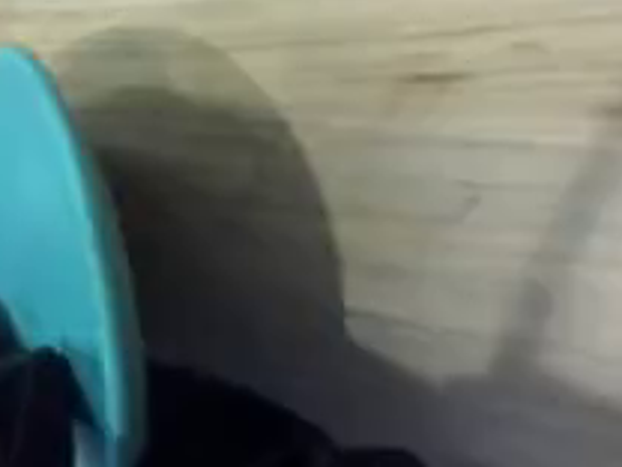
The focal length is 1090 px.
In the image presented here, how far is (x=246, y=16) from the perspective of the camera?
0.20m

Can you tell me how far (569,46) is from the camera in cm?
17.0

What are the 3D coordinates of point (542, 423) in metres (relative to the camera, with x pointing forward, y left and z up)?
(0.179, -0.035, -0.030)

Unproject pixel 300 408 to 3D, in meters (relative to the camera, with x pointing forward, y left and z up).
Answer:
(0.206, 0.002, -0.033)

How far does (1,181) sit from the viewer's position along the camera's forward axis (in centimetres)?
19.8

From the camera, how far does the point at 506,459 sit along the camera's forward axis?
0.602 ft

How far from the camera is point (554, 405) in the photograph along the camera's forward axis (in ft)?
0.58

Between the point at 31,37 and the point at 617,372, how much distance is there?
0.459 feet

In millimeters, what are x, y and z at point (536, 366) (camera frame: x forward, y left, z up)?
(179, -34, -21)

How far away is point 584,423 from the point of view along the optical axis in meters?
0.17

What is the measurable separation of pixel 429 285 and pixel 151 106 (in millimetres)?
69

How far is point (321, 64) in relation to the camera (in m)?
0.20

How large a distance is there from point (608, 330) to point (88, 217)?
80 millimetres

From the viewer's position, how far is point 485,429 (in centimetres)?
18.5

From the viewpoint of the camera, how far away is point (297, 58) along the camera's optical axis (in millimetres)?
197

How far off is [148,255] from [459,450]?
0.247 feet
